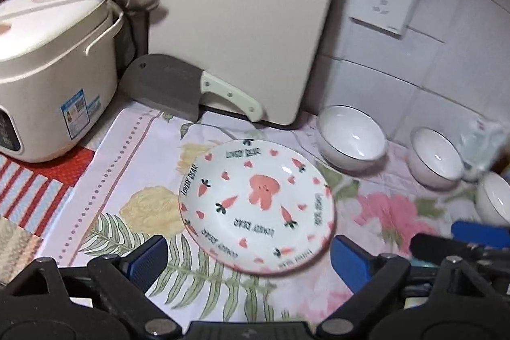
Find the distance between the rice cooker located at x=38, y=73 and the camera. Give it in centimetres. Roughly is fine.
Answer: 28 centimetres
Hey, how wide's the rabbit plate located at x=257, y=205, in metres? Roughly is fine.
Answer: 0.20 metres
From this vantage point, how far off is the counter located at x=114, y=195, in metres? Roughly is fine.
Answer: 0.38 metres
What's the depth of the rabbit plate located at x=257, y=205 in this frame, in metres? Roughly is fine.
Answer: 0.40 metres
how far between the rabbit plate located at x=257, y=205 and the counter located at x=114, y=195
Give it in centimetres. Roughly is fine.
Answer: 19 centimetres
